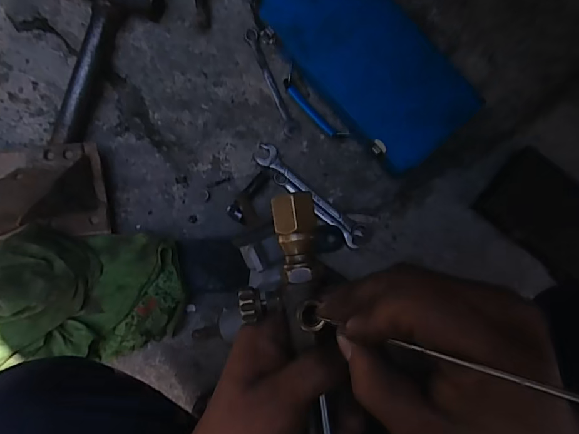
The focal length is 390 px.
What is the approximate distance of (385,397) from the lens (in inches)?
6.56

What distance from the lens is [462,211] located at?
1.941ft

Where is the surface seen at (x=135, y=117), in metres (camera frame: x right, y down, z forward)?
(-0.240, -0.155, 0.619)

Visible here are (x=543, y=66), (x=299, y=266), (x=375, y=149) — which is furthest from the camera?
(x=543, y=66)

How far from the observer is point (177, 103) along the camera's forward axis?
0.590 meters

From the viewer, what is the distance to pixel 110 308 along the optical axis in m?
0.591

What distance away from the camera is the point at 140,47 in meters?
0.584

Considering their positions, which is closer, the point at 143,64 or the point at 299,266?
the point at 299,266

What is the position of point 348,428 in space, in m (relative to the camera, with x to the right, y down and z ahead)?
(0.034, 0.120, 0.218)

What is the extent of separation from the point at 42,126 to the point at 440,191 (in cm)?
62.8

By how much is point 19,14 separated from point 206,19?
305mm

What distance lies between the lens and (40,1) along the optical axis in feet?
1.944

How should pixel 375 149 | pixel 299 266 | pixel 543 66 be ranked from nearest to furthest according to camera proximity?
1. pixel 299 266
2. pixel 375 149
3. pixel 543 66

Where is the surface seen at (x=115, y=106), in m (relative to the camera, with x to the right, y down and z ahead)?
(-0.272, -0.173, 0.621)

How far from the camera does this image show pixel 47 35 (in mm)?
625

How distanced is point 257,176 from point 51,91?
0.355m

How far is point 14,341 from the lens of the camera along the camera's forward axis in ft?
1.799

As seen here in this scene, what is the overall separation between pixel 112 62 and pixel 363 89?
0.387 metres

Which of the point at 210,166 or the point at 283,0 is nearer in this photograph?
the point at 283,0

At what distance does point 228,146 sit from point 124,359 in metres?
0.369

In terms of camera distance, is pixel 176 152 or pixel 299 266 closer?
pixel 299 266

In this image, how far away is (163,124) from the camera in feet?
1.977

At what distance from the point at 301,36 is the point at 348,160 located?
18.0 cm
